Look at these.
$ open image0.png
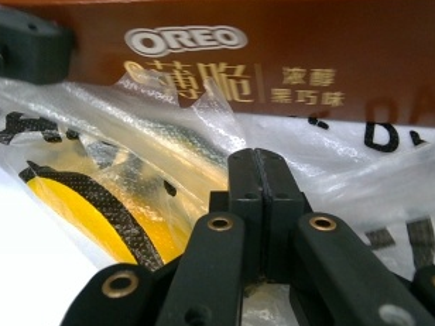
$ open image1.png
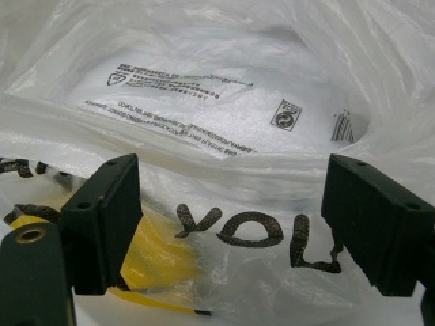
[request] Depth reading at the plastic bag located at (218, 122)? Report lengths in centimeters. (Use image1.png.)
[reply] Its depth is about 19.4 cm.
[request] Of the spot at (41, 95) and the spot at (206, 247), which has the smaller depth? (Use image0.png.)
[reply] The nearer one is the spot at (206, 247).
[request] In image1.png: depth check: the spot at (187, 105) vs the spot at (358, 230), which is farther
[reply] The spot at (187, 105) is deeper.
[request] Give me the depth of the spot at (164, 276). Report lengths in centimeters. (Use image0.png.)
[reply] Depth: 6.6 cm.
